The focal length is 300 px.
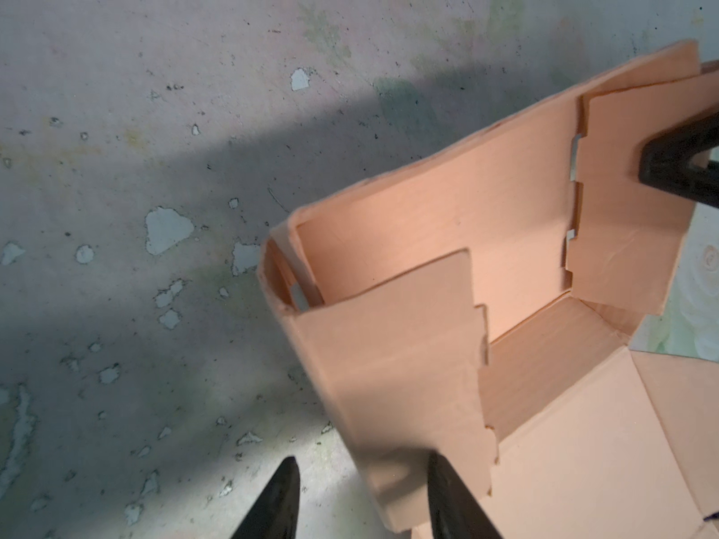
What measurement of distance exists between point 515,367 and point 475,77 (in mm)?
178

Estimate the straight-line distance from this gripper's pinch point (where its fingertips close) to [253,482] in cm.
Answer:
7.5

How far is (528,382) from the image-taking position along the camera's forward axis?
15.0cm

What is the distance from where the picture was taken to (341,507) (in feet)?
0.476

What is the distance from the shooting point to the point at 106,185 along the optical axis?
0.446ft

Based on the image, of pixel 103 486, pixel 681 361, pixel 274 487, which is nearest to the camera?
pixel 274 487

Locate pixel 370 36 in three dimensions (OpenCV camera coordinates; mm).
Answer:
(7, -129, 191)

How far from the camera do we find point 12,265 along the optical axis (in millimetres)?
122

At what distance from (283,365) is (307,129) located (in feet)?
0.384

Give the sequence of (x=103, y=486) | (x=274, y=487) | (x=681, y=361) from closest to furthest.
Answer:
(x=274, y=487), (x=103, y=486), (x=681, y=361)

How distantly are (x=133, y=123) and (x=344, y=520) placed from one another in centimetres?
20.4

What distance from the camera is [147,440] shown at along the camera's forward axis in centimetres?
12.5

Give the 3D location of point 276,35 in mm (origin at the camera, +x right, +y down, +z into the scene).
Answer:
(-44, -116, 172)

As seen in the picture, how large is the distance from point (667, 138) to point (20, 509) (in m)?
0.282

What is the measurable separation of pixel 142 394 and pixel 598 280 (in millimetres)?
227

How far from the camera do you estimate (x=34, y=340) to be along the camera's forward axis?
0.392 ft

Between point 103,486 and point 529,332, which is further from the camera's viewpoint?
point 529,332

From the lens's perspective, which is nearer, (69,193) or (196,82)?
(69,193)

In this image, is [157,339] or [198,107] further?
[198,107]

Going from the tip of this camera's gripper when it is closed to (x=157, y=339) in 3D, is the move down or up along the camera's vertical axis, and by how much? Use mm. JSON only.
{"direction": "up", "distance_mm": 29}

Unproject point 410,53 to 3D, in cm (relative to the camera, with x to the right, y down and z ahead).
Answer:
(3.2, -12.5, 19.9)

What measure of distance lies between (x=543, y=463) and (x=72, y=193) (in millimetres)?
243

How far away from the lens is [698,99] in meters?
0.112

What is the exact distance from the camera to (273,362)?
14.6 cm

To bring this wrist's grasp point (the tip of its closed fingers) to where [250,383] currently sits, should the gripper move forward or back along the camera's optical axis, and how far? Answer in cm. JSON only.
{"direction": "forward", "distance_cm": 5.2}

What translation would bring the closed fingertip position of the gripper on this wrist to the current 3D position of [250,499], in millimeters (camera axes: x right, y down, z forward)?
(-51, 42, 44)

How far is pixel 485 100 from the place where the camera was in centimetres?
21.4
